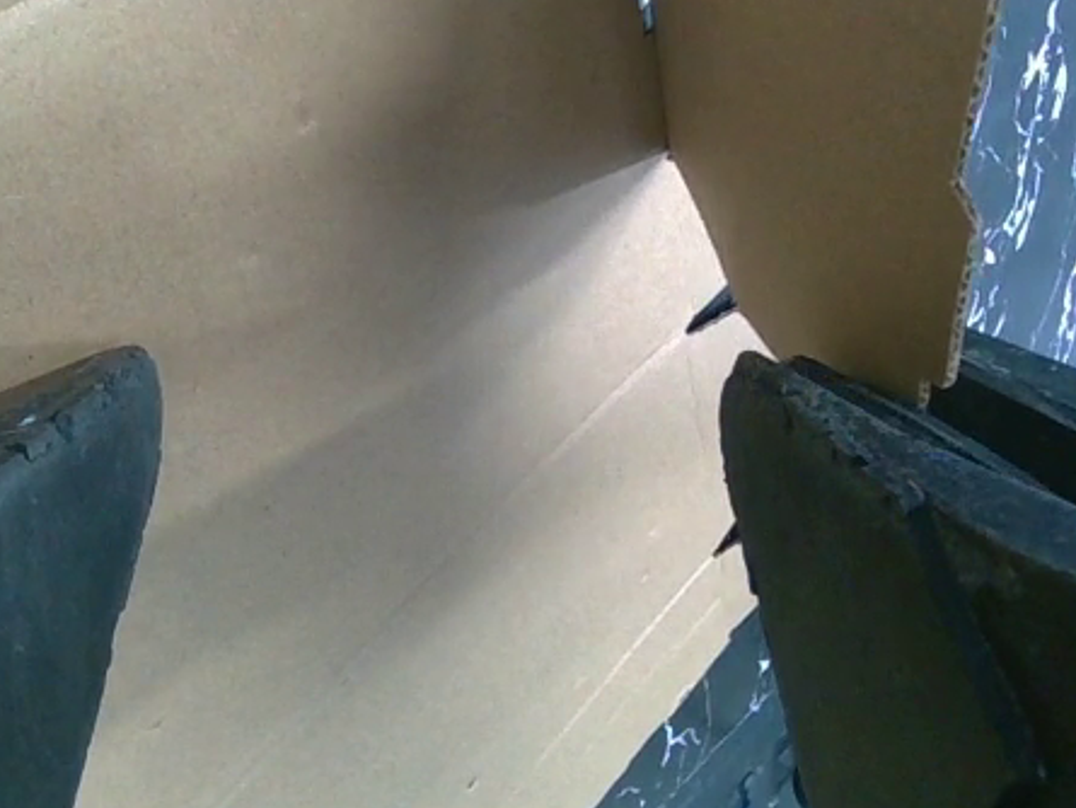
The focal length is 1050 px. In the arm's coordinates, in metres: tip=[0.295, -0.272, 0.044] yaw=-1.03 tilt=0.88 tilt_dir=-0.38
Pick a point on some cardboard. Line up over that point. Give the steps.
Cardboard: pixel (238, 117)
Where the gripper would land: (308, 308)
Error right in the picture ≈ -0.010 m
Error up in the picture ≈ 0.033 m
Picture right, in the arm's axes = (cos(yaw), sin(yaw)) = (cos(-1.03), sin(-1.03)) = (0.515, -0.857)
Picture up, in the arm's axes = (-sin(yaw), cos(yaw)) = (0.857, 0.515)
Move = error right · picture right + error up · picture up = -0.010 · (0.515, -0.857) + 0.033 · (0.857, 0.515) = (0.023, 0.026) m
New position = tip + move = (0.295, -0.272) + (0.023, 0.026) = (0.318, -0.246) m
Length of the move = √(0.023² + 0.026²) = 0.035 m
Lined up before moving (within 0.02 m)? 0.035 ≥ 0.02, so no
